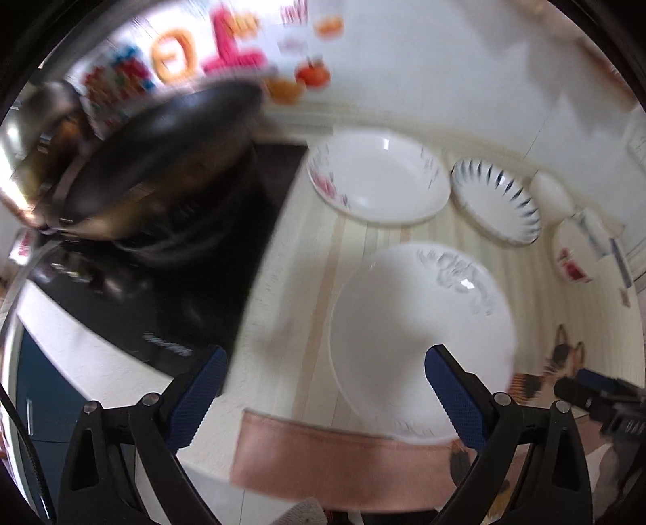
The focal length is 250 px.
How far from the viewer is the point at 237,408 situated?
0.199m

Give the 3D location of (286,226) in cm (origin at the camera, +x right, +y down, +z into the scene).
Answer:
(-4.7, -5.9, 29.5)

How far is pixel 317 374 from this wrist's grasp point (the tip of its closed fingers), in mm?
105

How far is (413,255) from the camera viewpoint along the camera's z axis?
0.876 feet

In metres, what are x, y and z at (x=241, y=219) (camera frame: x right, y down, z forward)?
(-0.107, -0.070, 0.297)

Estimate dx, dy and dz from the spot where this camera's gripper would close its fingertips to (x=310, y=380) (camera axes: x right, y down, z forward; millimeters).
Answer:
(-14, 63, 84)

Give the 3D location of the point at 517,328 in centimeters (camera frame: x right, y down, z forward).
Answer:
(23.8, 6.7, 23.5)

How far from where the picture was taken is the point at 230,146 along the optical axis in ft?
0.638

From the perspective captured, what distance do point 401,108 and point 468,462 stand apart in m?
0.512

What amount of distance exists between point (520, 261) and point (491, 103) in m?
0.274

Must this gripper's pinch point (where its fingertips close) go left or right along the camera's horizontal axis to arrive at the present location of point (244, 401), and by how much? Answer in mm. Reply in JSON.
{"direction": "left", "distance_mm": 75}

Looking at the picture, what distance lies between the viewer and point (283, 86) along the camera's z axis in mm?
339

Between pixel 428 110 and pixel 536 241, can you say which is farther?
pixel 428 110

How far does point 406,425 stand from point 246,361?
0.165 meters

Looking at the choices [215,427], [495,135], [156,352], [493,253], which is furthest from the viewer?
[495,135]

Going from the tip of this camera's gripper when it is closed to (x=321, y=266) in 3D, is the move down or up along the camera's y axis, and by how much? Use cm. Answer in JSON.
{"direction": "up", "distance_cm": 4.4}

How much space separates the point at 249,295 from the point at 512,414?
9.64 inches

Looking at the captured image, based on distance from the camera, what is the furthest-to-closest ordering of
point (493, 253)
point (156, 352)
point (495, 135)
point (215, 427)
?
point (495, 135)
point (493, 253)
point (156, 352)
point (215, 427)

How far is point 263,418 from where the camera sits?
196 millimetres

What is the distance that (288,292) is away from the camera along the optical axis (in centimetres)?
25.5

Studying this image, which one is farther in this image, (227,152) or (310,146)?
(310,146)

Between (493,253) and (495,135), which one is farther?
(495,135)

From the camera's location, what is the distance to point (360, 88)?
1.071ft

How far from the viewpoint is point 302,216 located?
11.92 inches

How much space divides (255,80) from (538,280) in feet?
1.861

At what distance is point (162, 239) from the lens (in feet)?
0.725

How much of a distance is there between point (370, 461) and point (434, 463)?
66 mm
